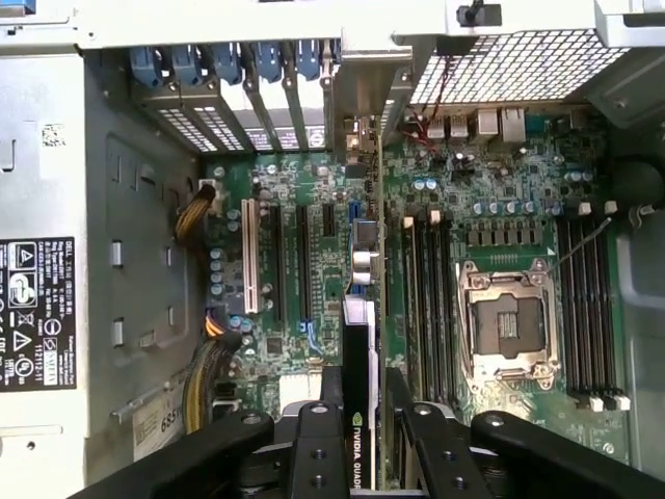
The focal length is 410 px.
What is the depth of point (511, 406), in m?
0.315
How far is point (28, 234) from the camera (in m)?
0.175
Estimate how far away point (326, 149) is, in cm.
31.6
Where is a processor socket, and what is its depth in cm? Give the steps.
Location: (506, 307)
Edges: (505, 272), (511, 378)
Apparent span = √((511 - 505)² + (378 - 272)²) = 106 px
Real span ≈ 8.1 cm
Distance from the camera = focal length × real span / apparent span = 410 × 8.1 / 106 = 31.3 cm
